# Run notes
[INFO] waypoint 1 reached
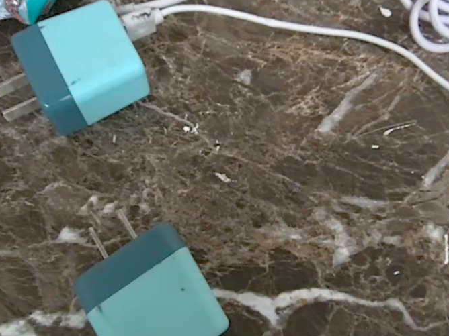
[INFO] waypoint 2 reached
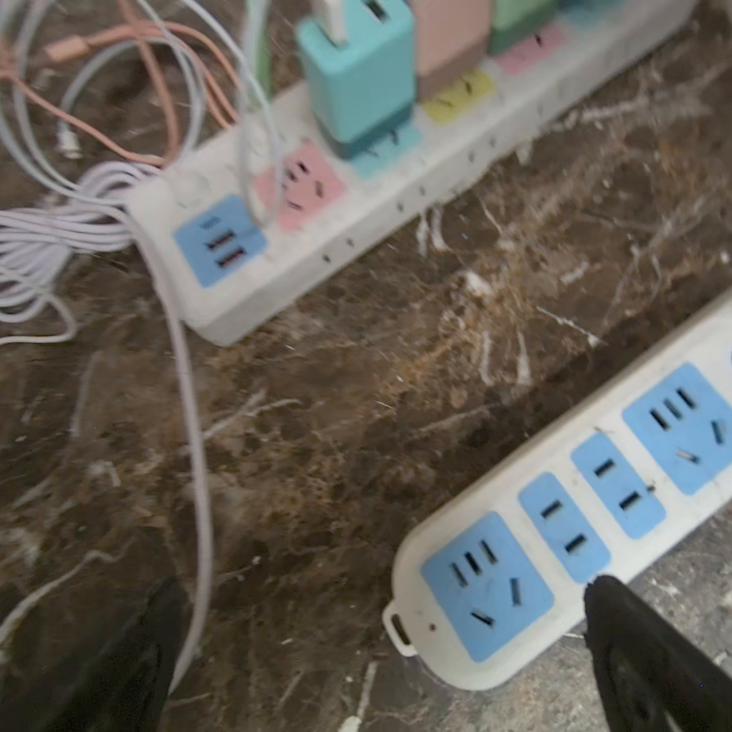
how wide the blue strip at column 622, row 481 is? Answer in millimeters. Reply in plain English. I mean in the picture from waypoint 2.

From the image, the width of the blue strip at column 622, row 481 is estimated at 16mm.

